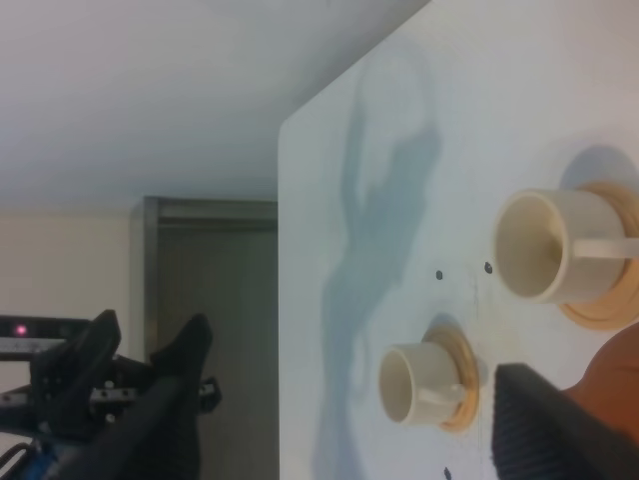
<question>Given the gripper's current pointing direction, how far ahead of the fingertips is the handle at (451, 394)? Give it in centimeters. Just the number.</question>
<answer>21.3</answer>
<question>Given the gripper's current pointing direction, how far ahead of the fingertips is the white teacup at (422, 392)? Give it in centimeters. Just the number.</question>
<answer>21.2</answer>
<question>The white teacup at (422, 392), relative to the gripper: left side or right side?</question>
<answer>right</answer>
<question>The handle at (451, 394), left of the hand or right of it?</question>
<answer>right</answer>
